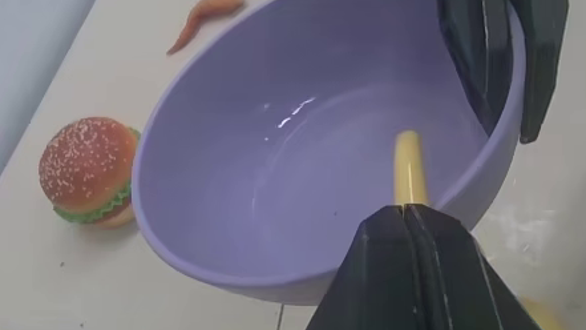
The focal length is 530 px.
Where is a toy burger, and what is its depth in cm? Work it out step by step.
Position in the image: (88, 169)
Edges: (83, 223), (91, 117)
Size in the image = sqrt((91 - 83)**2 + (223 - 117)**2) = 106 px
Actual size ~ 7.7 cm
Depth = focal length * actual size / size in the image = 530 * 7.7 / 106 = 38.5 cm
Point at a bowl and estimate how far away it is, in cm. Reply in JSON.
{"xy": [275, 174], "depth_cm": 19.9}
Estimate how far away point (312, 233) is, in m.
0.177
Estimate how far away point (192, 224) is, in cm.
16.9
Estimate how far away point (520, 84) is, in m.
0.125
